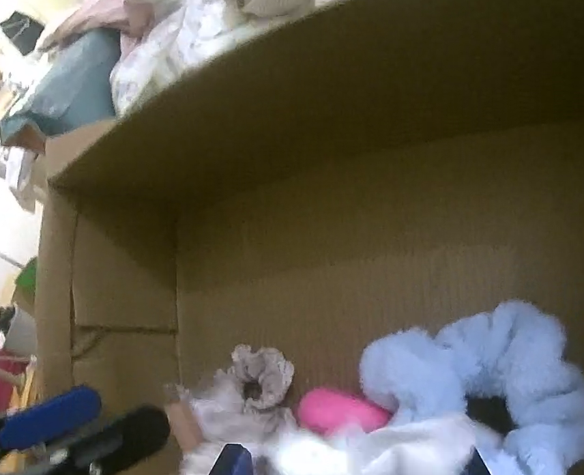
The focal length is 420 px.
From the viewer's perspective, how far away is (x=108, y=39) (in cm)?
62.2

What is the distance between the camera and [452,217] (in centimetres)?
18.6

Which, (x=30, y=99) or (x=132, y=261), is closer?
(x=132, y=261)

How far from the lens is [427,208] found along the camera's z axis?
195 mm

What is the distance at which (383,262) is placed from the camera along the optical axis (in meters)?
0.20

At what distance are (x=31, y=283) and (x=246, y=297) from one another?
207.8 centimetres

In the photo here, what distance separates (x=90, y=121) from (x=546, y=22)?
23.40 inches

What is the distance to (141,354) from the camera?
0.25 meters

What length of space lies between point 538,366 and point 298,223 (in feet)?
0.49

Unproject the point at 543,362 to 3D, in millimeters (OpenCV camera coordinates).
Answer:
(85, 39, 119)

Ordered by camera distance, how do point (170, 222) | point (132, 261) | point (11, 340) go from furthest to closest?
point (11, 340) > point (170, 222) > point (132, 261)

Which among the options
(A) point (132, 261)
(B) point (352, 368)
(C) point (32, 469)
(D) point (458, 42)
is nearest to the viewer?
(C) point (32, 469)

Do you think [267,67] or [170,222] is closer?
[267,67]

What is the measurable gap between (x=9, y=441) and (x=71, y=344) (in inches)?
2.70

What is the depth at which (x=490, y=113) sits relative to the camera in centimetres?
17.1

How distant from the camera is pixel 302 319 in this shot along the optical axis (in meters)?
0.22

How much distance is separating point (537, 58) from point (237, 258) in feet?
0.64

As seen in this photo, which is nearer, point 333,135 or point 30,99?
point 333,135

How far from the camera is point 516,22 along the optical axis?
0.11 metres

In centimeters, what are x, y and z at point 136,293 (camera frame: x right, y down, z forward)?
(-10.0, 3.1, 25.6)

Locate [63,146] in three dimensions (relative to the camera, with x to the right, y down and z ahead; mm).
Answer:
(-142, -65, 232)

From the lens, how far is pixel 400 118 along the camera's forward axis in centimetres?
18.4
